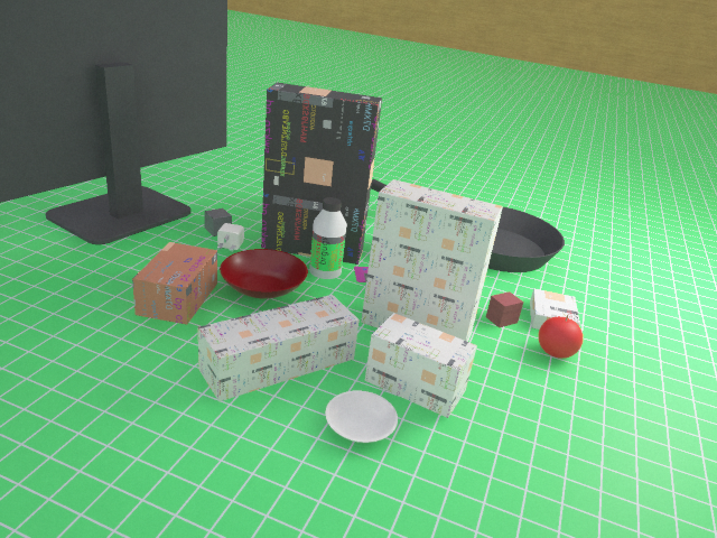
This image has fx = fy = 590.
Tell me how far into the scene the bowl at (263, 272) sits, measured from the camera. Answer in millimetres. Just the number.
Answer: 990
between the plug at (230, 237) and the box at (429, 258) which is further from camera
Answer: plug
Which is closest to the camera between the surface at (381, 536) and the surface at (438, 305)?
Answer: surface at (381, 536)
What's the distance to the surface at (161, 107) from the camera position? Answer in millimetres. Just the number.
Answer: 1113
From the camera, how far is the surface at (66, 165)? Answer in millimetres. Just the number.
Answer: 999
